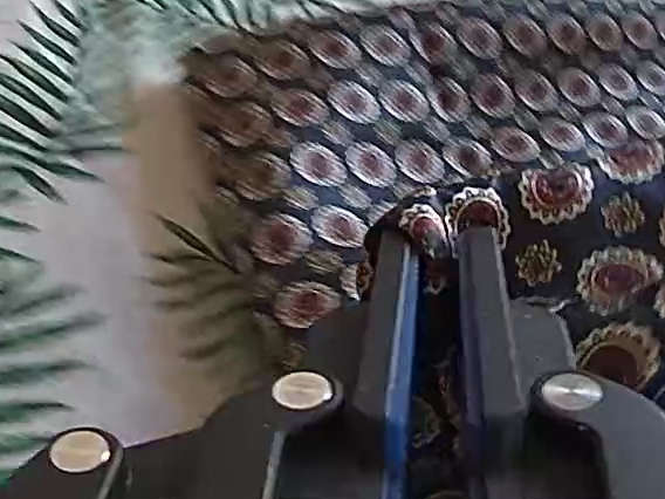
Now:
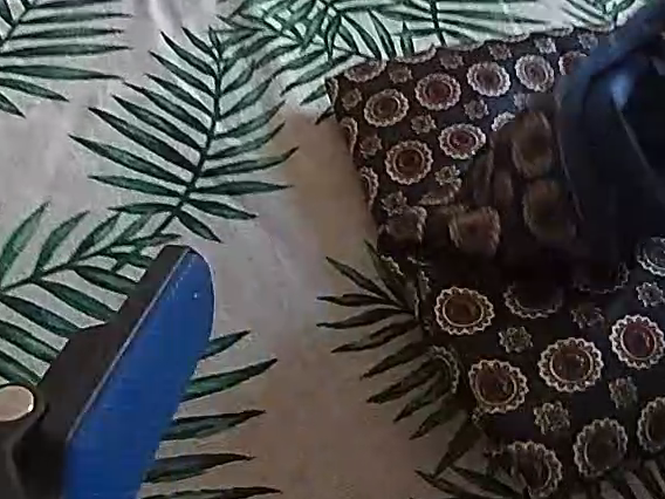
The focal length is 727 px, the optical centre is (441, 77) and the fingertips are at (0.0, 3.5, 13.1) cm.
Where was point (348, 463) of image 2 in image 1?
[160, 414]
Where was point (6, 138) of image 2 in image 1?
out of view
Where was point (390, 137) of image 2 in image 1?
[231, 104]
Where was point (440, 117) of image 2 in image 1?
[282, 85]
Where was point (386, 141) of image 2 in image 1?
[227, 108]
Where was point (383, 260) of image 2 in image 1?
[213, 222]
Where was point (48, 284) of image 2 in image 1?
out of view
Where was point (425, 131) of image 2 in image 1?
[266, 98]
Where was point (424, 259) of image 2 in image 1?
[253, 222]
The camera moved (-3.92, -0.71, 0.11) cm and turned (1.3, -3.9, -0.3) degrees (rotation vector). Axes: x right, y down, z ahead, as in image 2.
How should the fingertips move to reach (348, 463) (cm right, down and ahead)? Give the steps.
Match in image 1: (160, 414)
Lens distortion: too large to triangulate
Depth: about 17.0 cm
Right of the camera: about -2.4 cm
Down from the camera: about 10.1 cm
Offset = (right, down, depth) - fingertips = (-2.4, 10.1, 17.0) - (0.0, 3.5, 13.1) = (-2.4, 6.6, 3.9) cm
Would the fingertips close on that exact spot? no
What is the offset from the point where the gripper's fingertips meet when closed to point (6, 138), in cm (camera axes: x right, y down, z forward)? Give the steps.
Match in image 1: out of view, so can't triangulate
Depth: about 22.1 cm
Right of the camera: about -15.2 cm
Down from the camera: about 2.1 cm
Offset = (right, down, depth) - fingertips = (-15.2, 2.1, 22.1) - (0.0, 3.5, 13.1) = (-15.2, -1.4, 9.0) cm
Would the fingertips close on that exact spot? no
